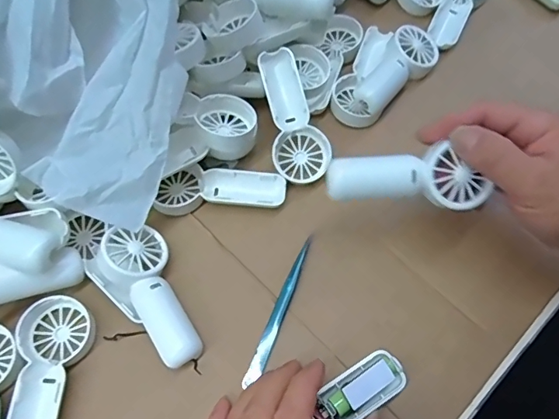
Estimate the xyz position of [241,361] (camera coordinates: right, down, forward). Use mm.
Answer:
(-27, 108, 319)

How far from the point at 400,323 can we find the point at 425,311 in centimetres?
2.2

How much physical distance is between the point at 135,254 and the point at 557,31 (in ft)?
1.56

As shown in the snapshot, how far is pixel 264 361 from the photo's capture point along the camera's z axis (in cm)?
31.7

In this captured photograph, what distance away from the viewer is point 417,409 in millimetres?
306

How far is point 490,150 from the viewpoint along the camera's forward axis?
0.28m

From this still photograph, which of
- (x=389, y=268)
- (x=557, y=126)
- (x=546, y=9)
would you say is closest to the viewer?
(x=557, y=126)

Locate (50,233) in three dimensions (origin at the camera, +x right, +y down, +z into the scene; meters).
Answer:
(-0.155, 0.017, 0.312)

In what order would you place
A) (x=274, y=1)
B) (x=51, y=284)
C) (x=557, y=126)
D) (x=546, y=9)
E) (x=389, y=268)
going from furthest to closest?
(x=546, y=9)
(x=274, y=1)
(x=389, y=268)
(x=51, y=284)
(x=557, y=126)

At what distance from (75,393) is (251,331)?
127 mm

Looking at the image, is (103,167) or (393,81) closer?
(103,167)

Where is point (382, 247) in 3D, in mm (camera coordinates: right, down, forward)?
(82, 31, 357)

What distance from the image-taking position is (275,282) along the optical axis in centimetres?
34.7

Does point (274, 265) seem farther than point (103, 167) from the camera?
Yes

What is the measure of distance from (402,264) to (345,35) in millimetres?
240

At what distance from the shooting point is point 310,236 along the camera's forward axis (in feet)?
1.17

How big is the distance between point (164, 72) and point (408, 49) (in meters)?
0.24

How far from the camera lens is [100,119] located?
1.041ft

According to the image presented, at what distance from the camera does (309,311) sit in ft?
1.11

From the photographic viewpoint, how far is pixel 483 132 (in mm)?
285

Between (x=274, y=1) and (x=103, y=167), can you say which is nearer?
(x=103, y=167)

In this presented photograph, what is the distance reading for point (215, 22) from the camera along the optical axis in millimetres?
390

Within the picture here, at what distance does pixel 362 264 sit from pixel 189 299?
0.14 meters
